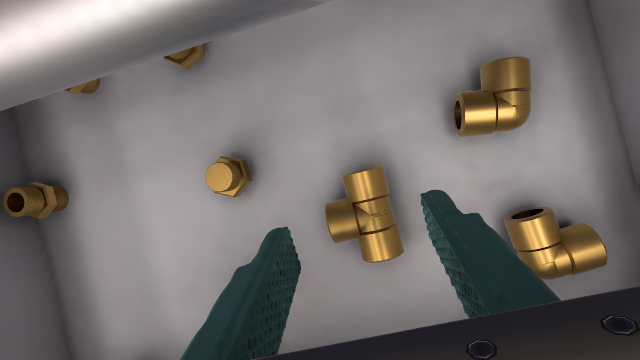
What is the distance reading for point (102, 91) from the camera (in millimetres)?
282

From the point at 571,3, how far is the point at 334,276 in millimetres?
230

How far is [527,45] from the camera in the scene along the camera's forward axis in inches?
9.32

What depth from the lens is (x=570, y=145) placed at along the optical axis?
0.23m

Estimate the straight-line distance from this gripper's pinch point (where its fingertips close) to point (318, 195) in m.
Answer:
0.08

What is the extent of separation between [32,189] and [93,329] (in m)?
0.12

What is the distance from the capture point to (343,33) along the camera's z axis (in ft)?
0.83

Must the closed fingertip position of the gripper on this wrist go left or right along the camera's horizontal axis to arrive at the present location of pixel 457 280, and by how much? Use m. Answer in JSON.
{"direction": "right", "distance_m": 0.027}

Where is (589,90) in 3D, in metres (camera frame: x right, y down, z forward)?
(0.166, -0.055, 0.232)

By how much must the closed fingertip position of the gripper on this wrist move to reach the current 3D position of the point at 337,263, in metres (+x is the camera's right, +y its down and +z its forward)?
(-0.007, 0.032, 0.076)

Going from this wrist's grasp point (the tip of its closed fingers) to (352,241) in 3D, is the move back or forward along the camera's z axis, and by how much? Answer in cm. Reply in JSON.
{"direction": "forward", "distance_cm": 7.4}

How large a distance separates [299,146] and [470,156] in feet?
0.37

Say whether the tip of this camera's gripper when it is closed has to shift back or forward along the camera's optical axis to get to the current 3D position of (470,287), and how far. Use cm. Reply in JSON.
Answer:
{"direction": "back", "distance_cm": 8.2}

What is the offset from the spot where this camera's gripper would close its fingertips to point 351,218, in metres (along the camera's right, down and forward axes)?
(0.001, -0.002, 0.047)

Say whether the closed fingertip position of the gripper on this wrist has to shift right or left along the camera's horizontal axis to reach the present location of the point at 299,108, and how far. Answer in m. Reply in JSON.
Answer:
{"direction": "left", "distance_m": 0.033}

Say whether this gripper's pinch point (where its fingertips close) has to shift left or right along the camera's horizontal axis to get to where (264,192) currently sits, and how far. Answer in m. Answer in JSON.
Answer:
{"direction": "left", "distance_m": 0.058}

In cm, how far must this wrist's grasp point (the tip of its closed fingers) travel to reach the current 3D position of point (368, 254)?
5.4

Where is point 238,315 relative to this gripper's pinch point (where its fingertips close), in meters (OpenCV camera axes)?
(-0.044, 0.016, -0.067)

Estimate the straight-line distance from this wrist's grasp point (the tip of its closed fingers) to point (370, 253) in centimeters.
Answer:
5.3

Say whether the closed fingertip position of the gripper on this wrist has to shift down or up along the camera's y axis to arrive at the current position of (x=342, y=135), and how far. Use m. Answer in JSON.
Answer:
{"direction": "up", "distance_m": 0.056}
